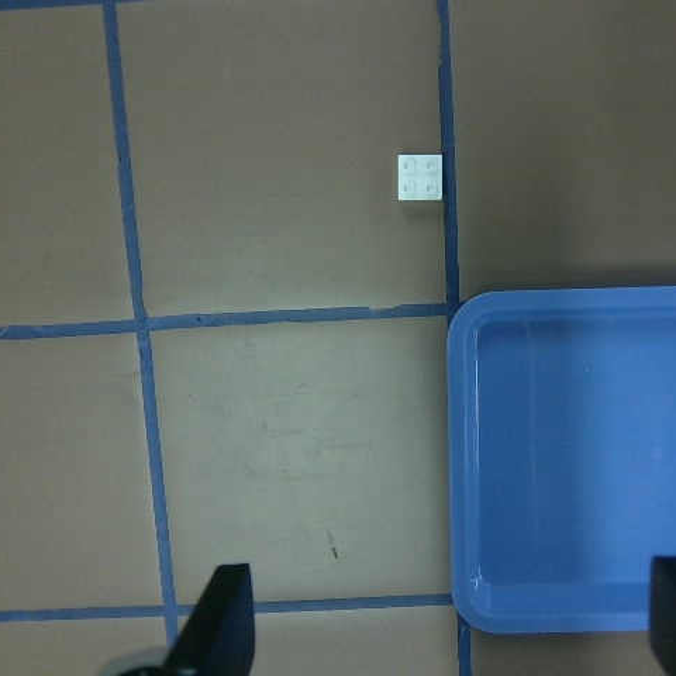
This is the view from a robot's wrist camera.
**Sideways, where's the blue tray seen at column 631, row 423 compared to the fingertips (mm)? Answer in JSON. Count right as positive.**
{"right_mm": 169}

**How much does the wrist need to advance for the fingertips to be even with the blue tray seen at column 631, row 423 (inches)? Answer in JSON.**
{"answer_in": 13.7}

